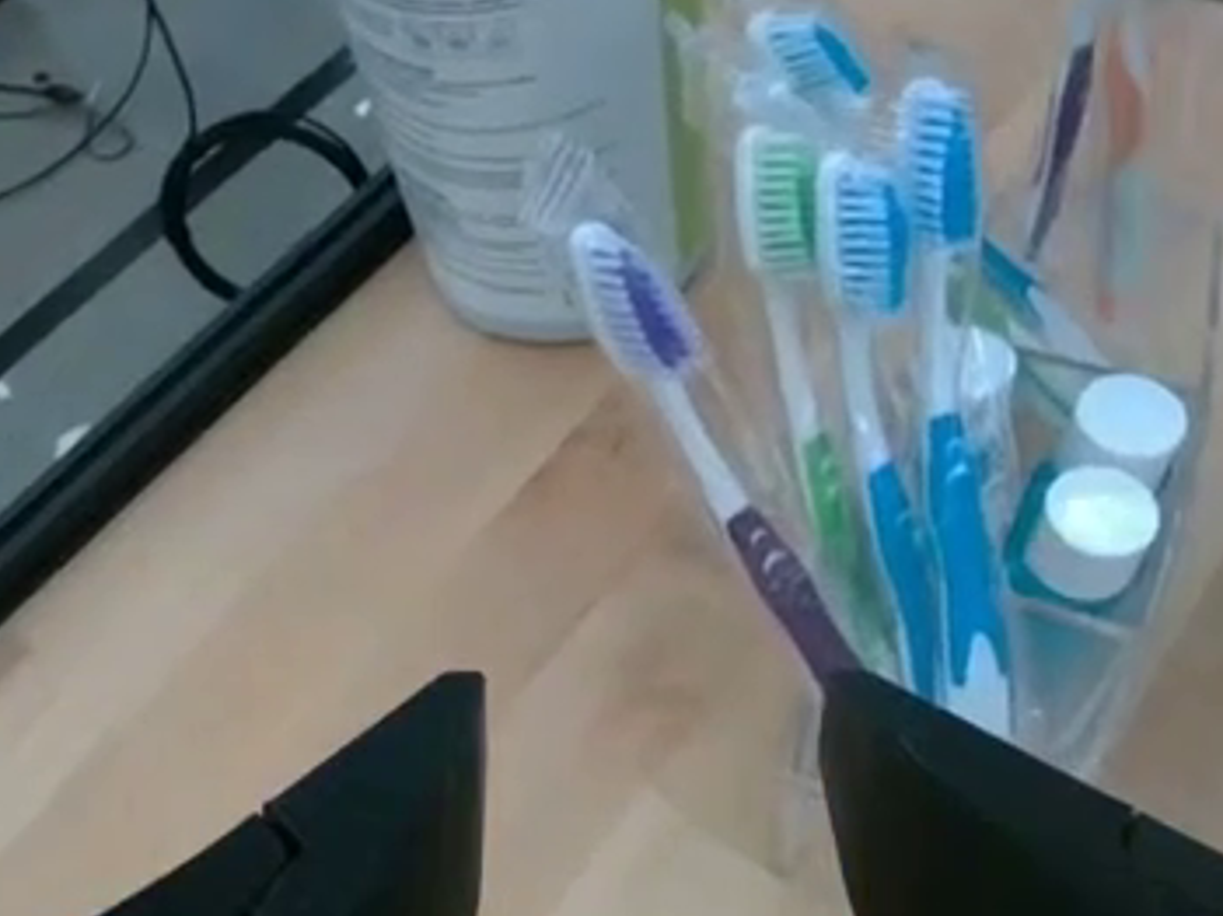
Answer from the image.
1. What's the white cap located at (x=1098, y=533)'s width?
2.1 cm.
2. How far away from the viewer does the handle located at (x=770, y=564) sit?
22.9 cm.
